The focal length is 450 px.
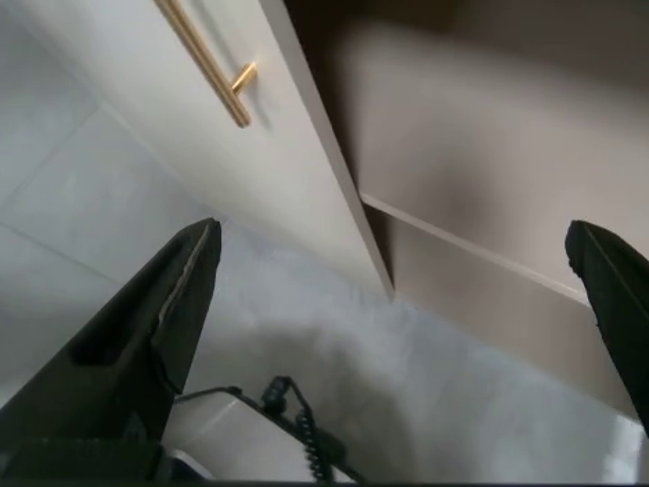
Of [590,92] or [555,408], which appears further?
[555,408]

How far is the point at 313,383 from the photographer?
31.51 inches

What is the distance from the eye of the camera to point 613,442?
2.085 ft

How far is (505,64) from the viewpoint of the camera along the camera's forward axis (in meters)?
0.47

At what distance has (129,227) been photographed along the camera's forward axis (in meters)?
0.80

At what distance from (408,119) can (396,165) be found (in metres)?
0.06

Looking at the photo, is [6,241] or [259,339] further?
[259,339]

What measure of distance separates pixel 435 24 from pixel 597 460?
2.110ft

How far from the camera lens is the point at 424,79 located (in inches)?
19.27

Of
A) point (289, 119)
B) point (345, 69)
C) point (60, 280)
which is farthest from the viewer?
point (60, 280)

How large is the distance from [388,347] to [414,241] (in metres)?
0.21

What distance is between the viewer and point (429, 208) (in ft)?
1.39

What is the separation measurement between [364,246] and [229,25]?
0.30 metres

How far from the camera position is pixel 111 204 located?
742mm

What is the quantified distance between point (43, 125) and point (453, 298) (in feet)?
1.94

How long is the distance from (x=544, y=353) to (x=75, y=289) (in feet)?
2.38

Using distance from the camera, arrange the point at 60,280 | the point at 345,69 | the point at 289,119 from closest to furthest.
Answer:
the point at 289,119
the point at 345,69
the point at 60,280

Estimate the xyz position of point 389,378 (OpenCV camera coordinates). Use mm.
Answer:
(111, 229, 767)

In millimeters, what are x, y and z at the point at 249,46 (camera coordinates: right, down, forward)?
(-45, -121, 281)

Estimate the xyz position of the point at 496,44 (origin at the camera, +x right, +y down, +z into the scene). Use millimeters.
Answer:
(190, -221, 489)

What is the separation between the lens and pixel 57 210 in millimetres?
679

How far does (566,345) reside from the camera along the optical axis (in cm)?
58.6

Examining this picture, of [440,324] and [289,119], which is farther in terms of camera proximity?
[440,324]
